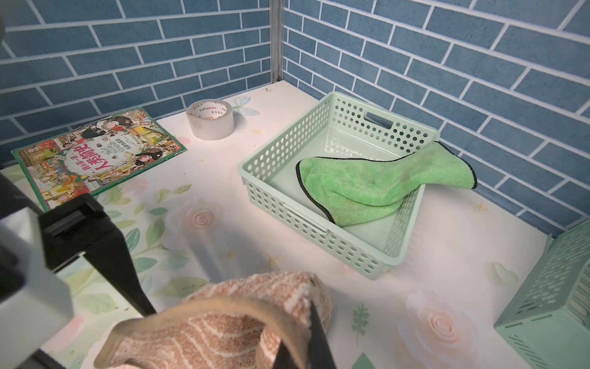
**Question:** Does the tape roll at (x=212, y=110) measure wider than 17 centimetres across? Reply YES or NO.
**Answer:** NO

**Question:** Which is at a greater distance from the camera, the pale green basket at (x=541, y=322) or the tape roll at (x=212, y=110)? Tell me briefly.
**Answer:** I think the tape roll.

